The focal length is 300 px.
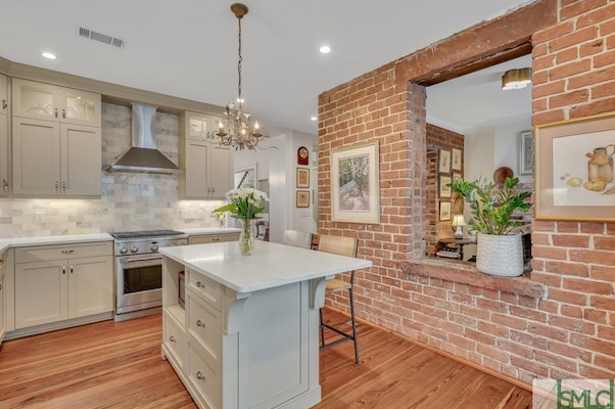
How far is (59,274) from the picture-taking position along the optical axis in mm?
3015

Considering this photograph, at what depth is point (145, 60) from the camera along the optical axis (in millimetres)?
2856

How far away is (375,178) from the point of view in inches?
118

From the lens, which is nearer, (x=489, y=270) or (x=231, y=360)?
(x=231, y=360)

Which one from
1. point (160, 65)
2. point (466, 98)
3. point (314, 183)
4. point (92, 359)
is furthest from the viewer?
point (314, 183)

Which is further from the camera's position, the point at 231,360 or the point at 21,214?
the point at 21,214

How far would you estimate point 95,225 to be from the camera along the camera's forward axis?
366 cm

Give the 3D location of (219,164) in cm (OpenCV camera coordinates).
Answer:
(-127, -58, 437)

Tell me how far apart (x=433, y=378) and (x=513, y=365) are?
0.54m

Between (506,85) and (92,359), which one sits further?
(506,85)

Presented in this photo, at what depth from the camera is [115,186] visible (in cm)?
380

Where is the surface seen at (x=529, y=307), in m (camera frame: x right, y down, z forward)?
(1.48, 0.68, 2.00)

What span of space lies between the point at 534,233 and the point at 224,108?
3927 millimetres

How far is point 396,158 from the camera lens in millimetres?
2809

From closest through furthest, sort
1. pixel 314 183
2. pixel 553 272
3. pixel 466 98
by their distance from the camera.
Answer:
pixel 553 272 → pixel 466 98 → pixel 314 183

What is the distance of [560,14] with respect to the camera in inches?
74.0

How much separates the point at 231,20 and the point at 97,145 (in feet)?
7.51

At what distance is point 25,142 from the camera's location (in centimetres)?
307

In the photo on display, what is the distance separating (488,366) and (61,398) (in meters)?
2.93

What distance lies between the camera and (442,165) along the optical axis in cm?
458

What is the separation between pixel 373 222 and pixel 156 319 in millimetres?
2554

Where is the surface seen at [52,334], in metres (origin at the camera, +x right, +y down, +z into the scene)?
(-2.44, 1.25, 2.94)

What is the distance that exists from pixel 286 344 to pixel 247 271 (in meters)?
0.51
